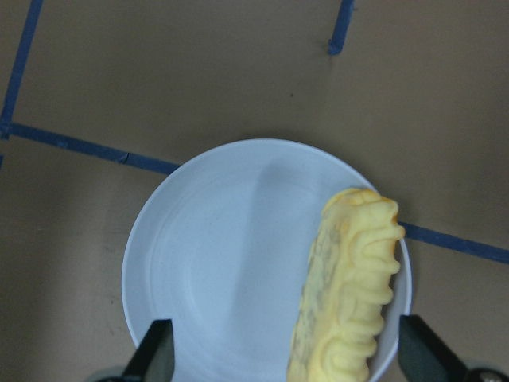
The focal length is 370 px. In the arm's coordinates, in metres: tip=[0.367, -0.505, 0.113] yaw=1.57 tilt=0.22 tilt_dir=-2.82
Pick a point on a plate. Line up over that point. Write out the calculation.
Plate: at (221, 236)
Spot straight below the gripper: (284, 283)
Offset right in the picture ≈ -0.046 m
Offset up in the picture ≈ 0.035 m
Picture right, in the arm's axes = (cos(yaw), sin(yaw)) = (cos(1.57), sin(1.57)) = (0.001, 1.000)
Picture up, in the arm's axes = (-sin(yaw), cos(yaw)) = (-1.000, 0.001)
Move = offset right · picture right + offset up · picture up = -0.046 · (0.001, 1.000) + 0.035 · (-1.000, 0.001) = (-0.035, -0.046) m
New position = tip + move = (0.367, -0.505) + (-0.035, -0.046) = (0.332, -0.551) m
Distance to move = √((-0.035)² + (-0.046)²) = 0.058 m
Lined up before the move (within 0.02 m)? 0.058 ≥ 0.02, so no
